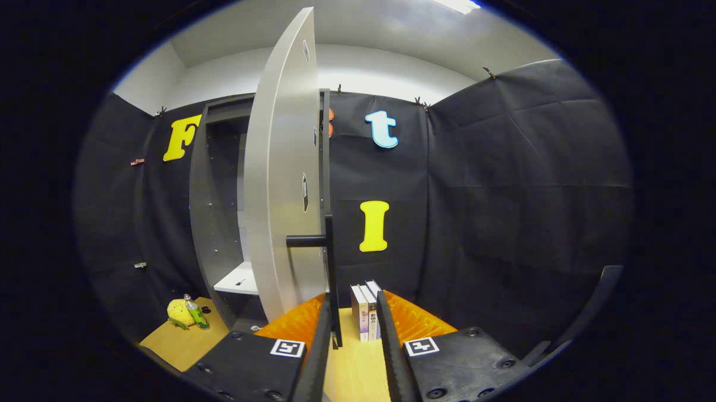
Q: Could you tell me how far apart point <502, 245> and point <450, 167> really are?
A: approximately 52.7 cm
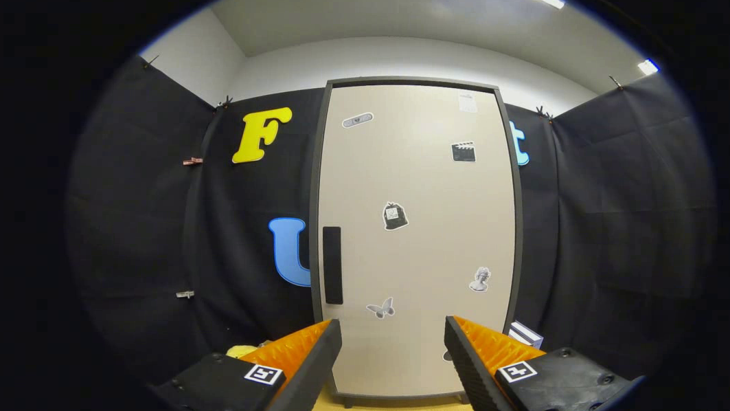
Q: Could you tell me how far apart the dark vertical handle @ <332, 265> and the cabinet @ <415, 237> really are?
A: approximately 15.2 cm
